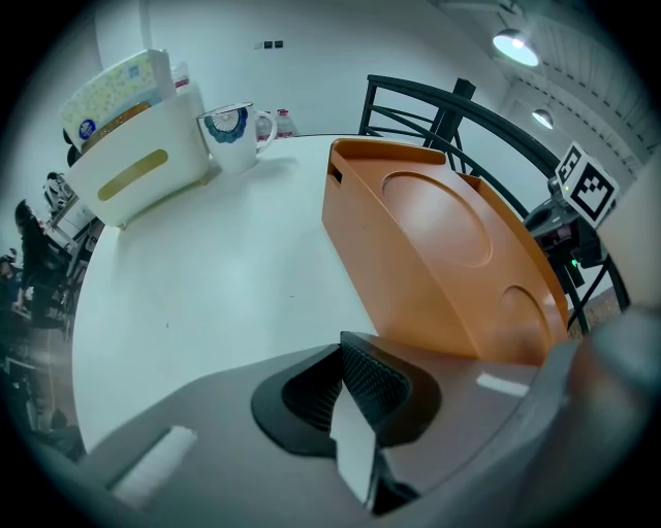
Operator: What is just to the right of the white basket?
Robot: A mug with a blue design
Operator: Find how much deeper point (274, 250) is than point (274, 312) in this image. Roughly is fine. Reply in plain English.
Robot: 1 inch farther.
Operator: Let me know the depth of the white mug @ (228, 133). Roughly is fine. Reply in plain English.
Robot: Approximately 5 inches.
Operator: Between point (193, 249) and point (245, 200), which is nearer the lens? Reply in plain English.
Robot: The nearer one is point (193, 249).
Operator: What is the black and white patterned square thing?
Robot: A fiducial marker
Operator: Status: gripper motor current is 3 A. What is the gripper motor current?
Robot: The gripper motor current is 3 A.
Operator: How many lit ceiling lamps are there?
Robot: Two lamps
Operator: Give me the range from the camera to point (394, 293). Roughly is fine. Reply in plain English.
Robot: 4 inches or so.
